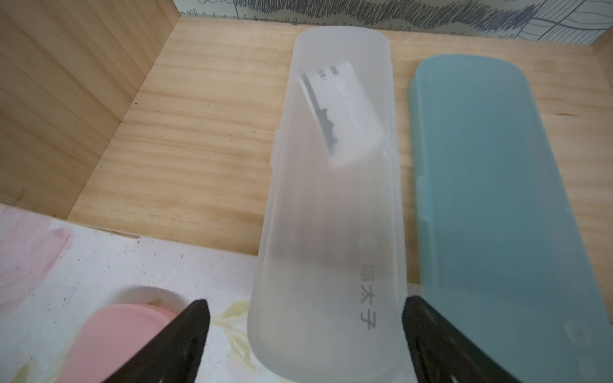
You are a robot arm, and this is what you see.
From the hand's current position, the light blue case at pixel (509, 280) is to the right.
Along the tool axis, the light blue case sits beyond the tool tip by 1 cm.
